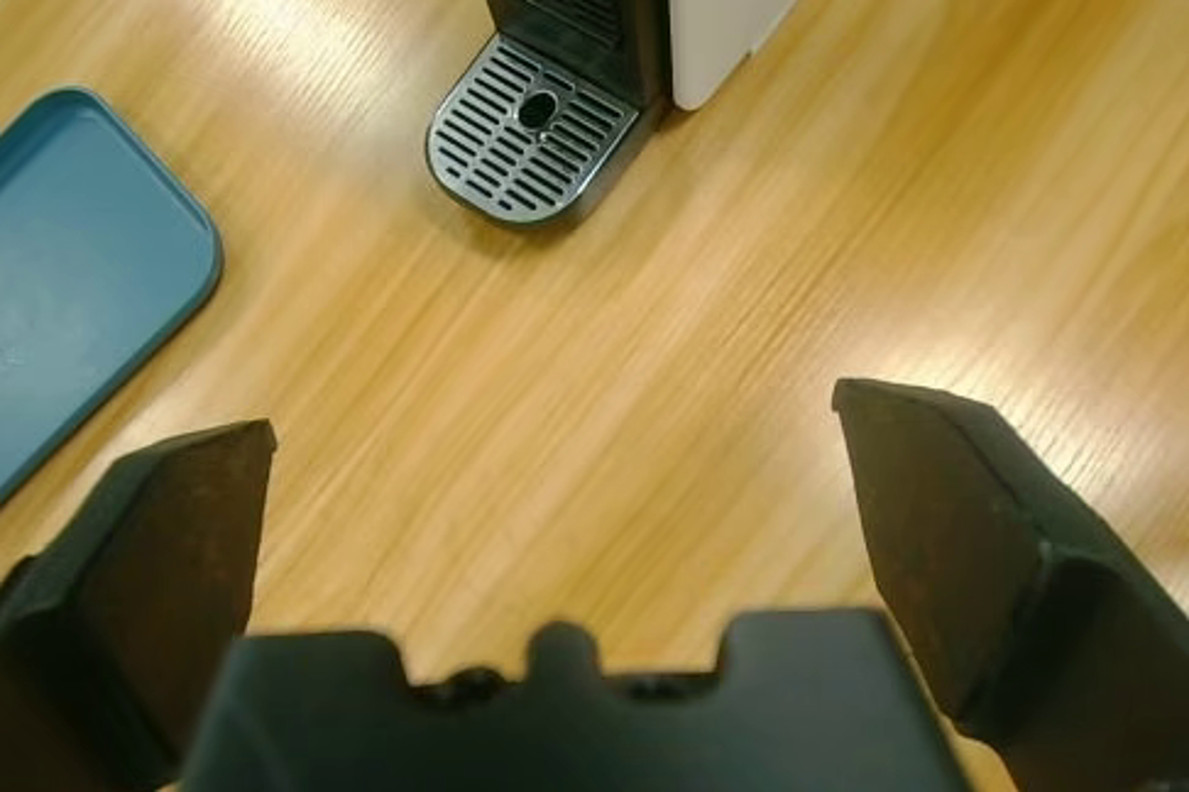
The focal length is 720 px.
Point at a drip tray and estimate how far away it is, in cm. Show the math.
Pixel: (524, 133)
Opposite edges: (485, 214), (567, 72)
Size in the image = √((567 − 485)² + (214 − 72)²) = 164 px
Actual size ≈ 7.5 cm
Depth = focal length × actual size ÷ size in the image = 720 × 7.5 ÷ 164 = 32.9 cm
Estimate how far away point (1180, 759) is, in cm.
6.4
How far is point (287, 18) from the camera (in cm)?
39.2
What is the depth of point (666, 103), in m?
0.326
